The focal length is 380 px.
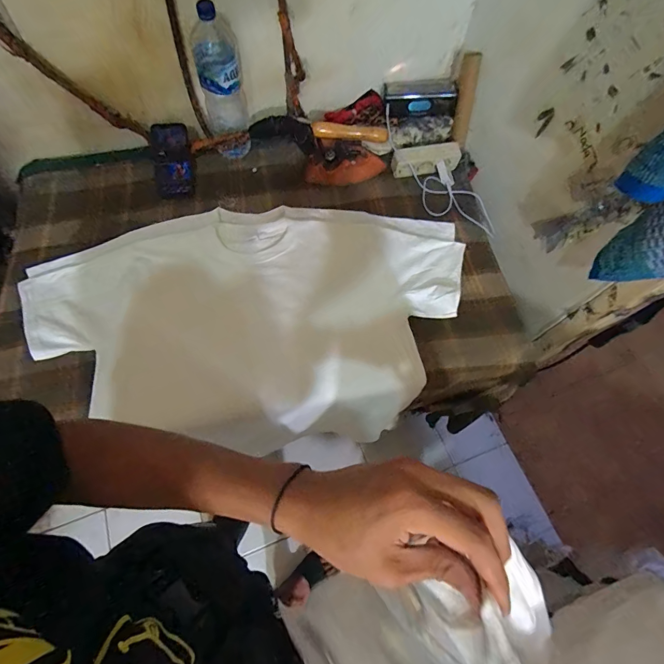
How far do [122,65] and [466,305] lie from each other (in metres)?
0.936

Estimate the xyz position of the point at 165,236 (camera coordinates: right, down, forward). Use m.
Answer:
(-0.359, -0.206, 0.799)

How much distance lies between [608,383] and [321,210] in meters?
1.616

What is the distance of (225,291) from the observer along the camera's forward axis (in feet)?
2.525

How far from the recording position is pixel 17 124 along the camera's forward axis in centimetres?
81.7

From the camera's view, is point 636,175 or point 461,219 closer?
point 636,175

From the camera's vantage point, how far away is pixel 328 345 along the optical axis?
0.731m

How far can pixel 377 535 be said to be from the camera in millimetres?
235

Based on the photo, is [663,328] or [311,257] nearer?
[311,257]

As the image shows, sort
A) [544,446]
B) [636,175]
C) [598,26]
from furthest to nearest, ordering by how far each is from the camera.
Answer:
[544,446] → [598,26] → [636,175]

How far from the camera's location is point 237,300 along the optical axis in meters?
0.763

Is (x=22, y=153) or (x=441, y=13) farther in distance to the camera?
(x=22, y=153)

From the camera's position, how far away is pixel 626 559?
900mm

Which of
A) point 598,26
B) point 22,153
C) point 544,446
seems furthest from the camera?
point 544,446

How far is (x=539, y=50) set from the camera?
2.444 feet

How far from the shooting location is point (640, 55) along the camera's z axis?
1.795 feet

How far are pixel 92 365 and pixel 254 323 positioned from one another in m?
0.315

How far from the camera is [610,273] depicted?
58.5cm

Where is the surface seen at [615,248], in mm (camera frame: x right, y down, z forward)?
(426, -126, 569)

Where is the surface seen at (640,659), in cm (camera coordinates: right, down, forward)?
(38.1, 40.4, 48.4)

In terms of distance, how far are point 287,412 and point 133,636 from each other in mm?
438

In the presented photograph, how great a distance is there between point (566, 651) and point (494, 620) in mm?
582

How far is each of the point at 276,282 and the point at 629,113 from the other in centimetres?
66.0
